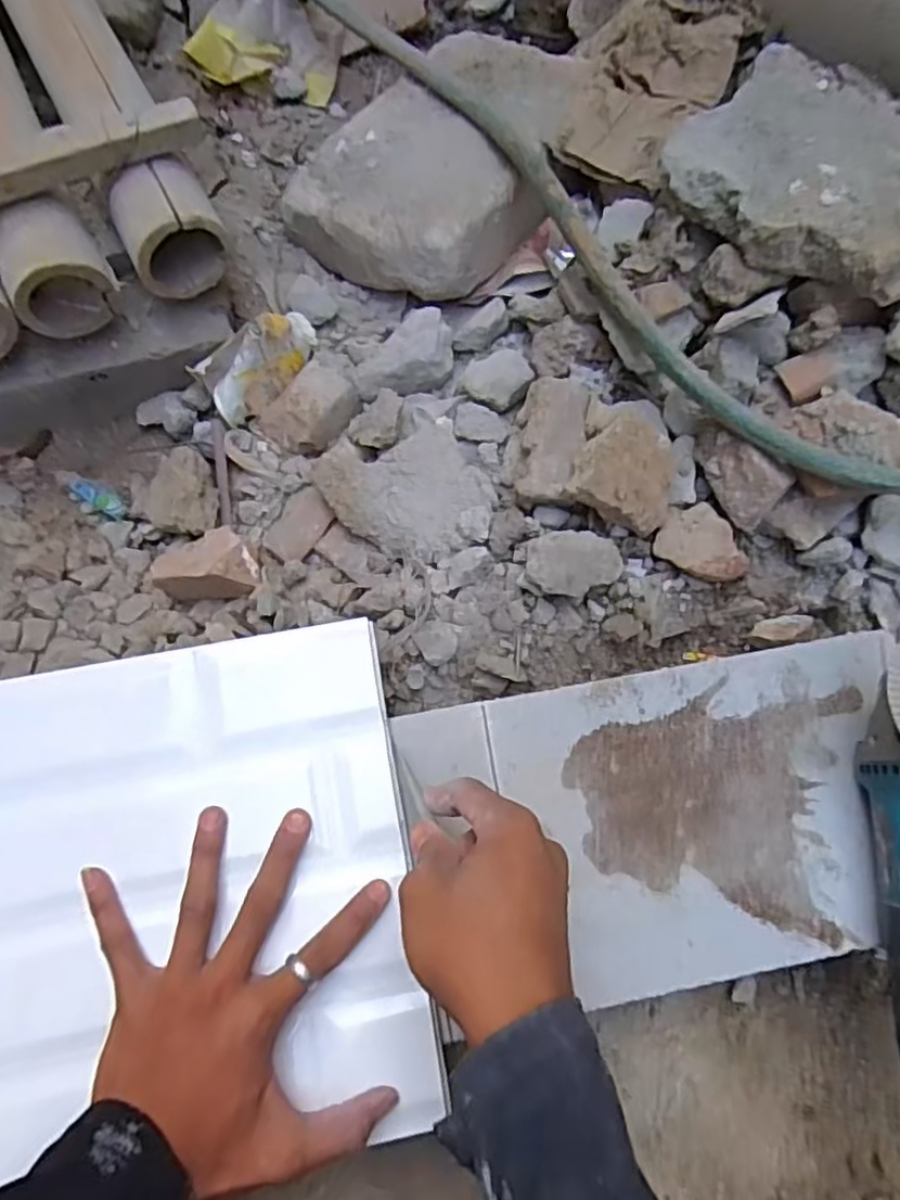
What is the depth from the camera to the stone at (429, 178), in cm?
66.1
